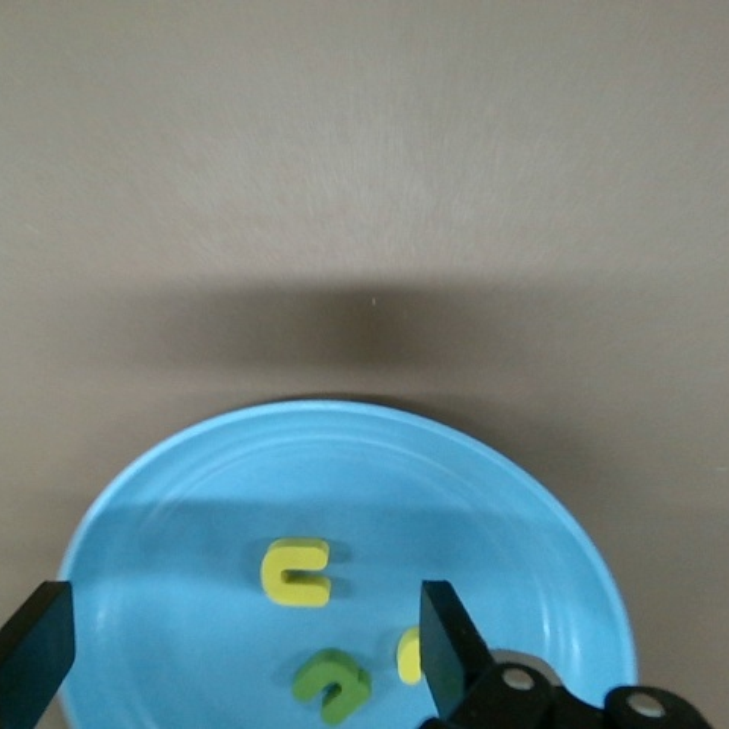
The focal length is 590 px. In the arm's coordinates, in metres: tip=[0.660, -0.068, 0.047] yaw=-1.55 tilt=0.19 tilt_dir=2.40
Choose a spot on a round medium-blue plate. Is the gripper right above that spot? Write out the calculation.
Round medium-blue plate: at (160, 532)
Where the gripper would land: (273, 518)
Error right in the image ≈ -0.040 m
Error up in the image ≈ -0.005 m
Image right, in the arm's axes = (cos(yaw), sin(yaw)) = (cos(-1.55), sin(-1.55)) = (0.021, -1.000)
Image up, in the arm's axes = (-sin(yaw), cos(yaw)) = (1.000, 0.021)
Move = error right · image right + error up · image up = -0.040 · (0.021, -1.000) + (-0.005) · (1.000, 0.021) = (-0.006, 0.040) m
Target = tip + move = (0.660, -0.068) + (-0.006, 0.040) = (0.654, -0.028) m
Length of the move = √((-0.006)² + 0.040²) = 0.040 m
Lined up (within 0.02 m)? 0.040 ≥ 0.02, so no
